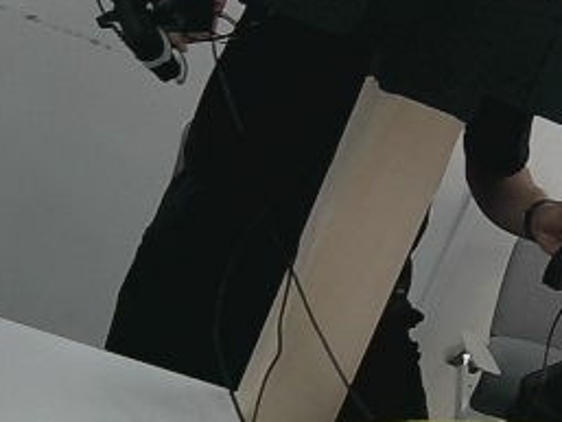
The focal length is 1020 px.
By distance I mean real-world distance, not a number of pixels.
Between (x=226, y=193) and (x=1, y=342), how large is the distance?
36.5 cm

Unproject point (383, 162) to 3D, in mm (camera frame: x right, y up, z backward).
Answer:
(104, 49, -1021)

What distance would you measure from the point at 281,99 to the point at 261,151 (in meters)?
0.072

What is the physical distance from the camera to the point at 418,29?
0.977 m

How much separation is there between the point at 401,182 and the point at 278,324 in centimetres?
19.9

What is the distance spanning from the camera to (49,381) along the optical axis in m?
1.052

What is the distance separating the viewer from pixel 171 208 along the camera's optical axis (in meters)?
1.390

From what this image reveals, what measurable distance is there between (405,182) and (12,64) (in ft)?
4.717

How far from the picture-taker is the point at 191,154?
1395 mm

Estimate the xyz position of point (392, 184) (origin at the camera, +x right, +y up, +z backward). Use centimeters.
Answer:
(11.3, 2.7, -102.8)

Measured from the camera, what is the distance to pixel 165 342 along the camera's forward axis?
1.353m

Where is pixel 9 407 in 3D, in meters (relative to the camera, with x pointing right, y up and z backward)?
(-0.254, -0.186, -0.984)

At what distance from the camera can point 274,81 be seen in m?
1.305

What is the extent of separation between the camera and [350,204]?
103.1cm

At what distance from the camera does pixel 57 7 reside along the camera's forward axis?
87.43 inches

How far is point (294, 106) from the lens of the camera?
1.301 metres
